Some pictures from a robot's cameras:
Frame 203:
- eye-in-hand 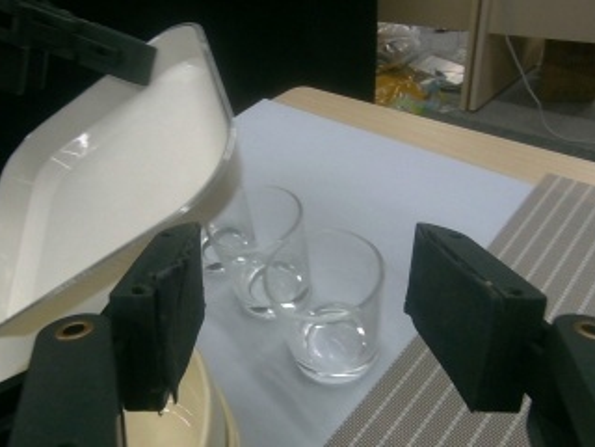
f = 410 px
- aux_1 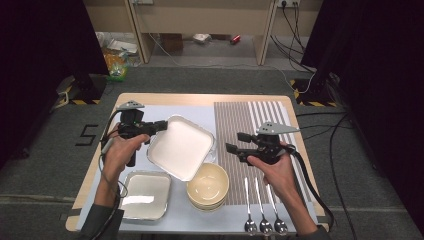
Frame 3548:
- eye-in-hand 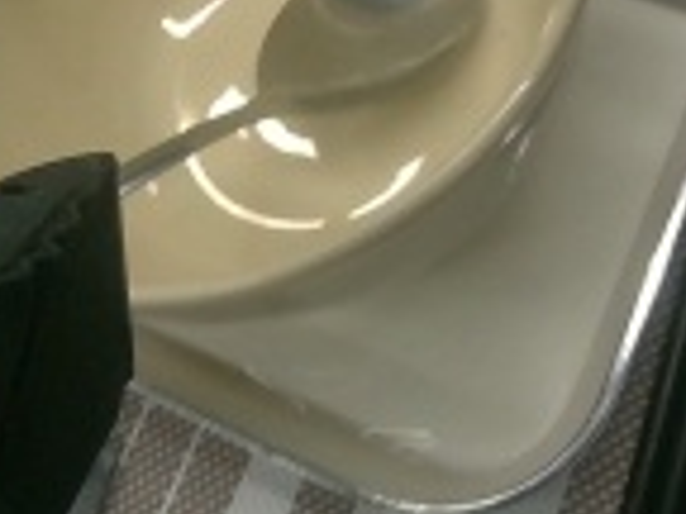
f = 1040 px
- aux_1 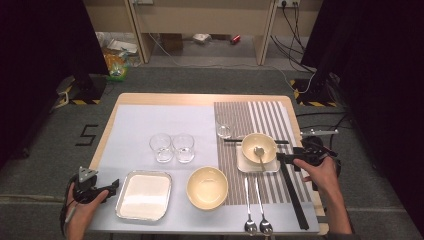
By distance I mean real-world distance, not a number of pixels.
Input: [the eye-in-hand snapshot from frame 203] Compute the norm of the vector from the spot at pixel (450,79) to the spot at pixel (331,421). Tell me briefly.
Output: About 187.6 cm apart.
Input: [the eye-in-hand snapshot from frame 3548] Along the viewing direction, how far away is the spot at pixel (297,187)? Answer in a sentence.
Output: That's 20.4 cm.
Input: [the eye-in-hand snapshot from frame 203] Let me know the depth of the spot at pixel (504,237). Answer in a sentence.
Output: It's 35.6 cm away.
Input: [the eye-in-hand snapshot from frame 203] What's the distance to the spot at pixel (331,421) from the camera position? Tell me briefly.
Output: Maybe 26.2 cm.
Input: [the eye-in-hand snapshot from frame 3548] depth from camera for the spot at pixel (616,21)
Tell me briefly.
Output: 20.4 cm, roughly.
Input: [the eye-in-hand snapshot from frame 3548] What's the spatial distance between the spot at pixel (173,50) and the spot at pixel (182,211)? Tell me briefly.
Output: Roughly 3.8 cm.
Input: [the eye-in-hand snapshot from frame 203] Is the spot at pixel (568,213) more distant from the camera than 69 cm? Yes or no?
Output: no
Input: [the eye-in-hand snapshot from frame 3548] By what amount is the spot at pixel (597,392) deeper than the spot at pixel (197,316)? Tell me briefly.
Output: Roughly 2.9 cm farther from the camera.
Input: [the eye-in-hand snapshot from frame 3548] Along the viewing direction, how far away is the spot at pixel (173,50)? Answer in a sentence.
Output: I'd say 21.7 cm.
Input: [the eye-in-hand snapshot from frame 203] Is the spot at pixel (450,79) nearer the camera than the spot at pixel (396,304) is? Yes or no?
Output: no
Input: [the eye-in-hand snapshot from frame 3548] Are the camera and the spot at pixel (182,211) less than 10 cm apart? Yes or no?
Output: no
